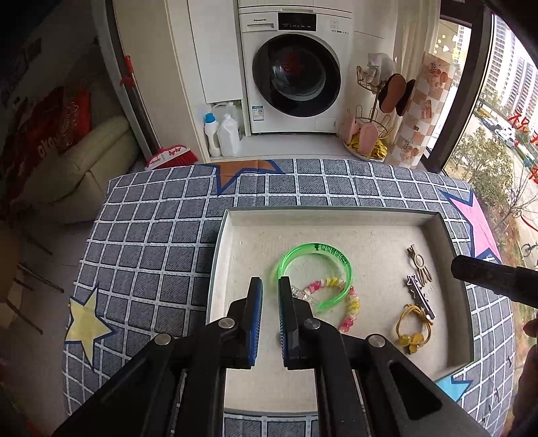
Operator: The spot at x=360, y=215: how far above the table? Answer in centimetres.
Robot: 2.2
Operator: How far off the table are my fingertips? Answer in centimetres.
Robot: 8.7
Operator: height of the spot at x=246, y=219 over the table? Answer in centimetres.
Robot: 1.6
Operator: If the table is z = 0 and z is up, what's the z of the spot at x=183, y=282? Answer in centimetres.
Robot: 0.0
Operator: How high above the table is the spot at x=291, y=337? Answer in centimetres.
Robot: 13.7
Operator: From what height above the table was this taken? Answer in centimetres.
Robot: 21.6
